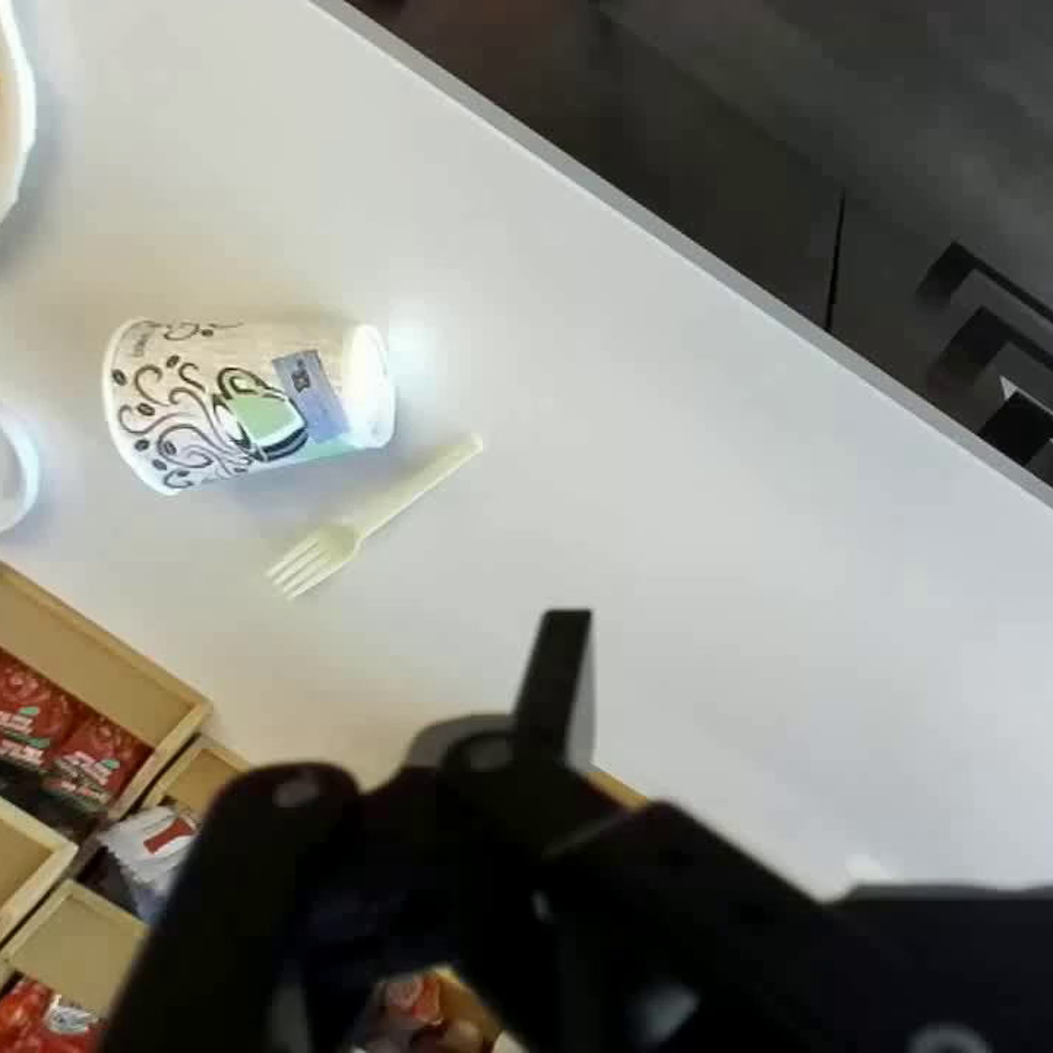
width of the cup located at (237,397)? Round it. Write numbers in words. -> seven centimetres
Of the pale utensil and the cup located at (237,397), which sits deeper in the scene? -> the pale utensil
